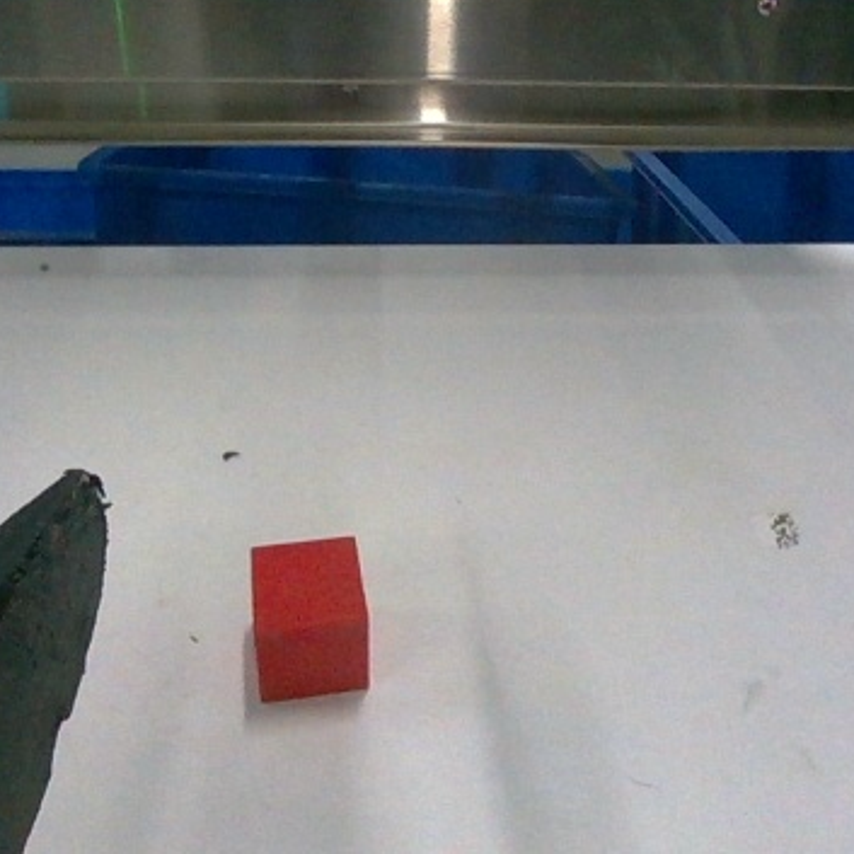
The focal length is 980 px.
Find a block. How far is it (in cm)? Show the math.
Location: (308, 613)
Opposite edges: (302, 543), (317, 695)
Size in pixels = sqrt((317 - 302)^2 + (695 - 543)^2) = 153 px
Real size: about 4.6 cm
Depth = focal length * real size / size in pixels = 980 * 4.6 / 153 = 29.5 cm
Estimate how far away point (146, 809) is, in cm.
27.3
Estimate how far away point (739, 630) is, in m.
0.332
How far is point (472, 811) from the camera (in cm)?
27.5
